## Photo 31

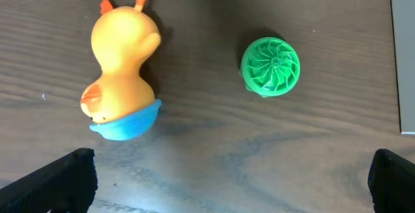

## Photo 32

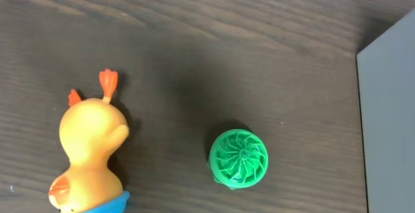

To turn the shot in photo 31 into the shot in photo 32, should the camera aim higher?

yes

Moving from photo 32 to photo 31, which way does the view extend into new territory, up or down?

down

